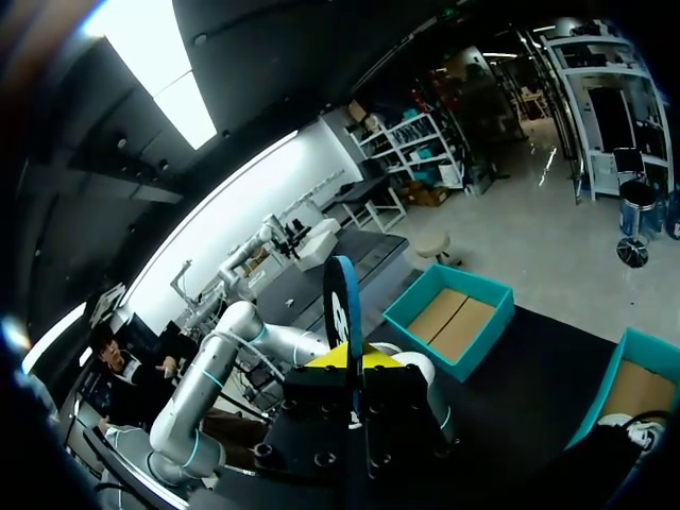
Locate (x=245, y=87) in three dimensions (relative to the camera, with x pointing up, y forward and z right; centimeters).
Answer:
(278.8, 242.8, -177.4)

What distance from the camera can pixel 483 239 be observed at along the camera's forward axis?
2.153 metres

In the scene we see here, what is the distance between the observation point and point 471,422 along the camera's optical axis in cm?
43.6

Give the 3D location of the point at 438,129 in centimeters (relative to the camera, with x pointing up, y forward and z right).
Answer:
(189.1, 263.1, 116.2)

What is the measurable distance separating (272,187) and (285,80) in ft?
7.334

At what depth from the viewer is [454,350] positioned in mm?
664

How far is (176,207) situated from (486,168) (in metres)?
5.803

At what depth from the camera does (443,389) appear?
57.5cm

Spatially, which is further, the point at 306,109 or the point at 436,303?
the point at 306,109

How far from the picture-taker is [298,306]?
1.628m

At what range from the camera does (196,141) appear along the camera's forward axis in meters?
1.524

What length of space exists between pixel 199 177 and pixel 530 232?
5.499 meters

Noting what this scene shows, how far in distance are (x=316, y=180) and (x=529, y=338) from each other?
15.298 feet

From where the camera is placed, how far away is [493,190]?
271.4cm

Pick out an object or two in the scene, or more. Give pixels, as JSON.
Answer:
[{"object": "insole", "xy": [342, 303]}]

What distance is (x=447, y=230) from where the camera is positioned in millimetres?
2705

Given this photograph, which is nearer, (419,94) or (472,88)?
(419,94)

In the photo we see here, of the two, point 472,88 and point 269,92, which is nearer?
point 269,92
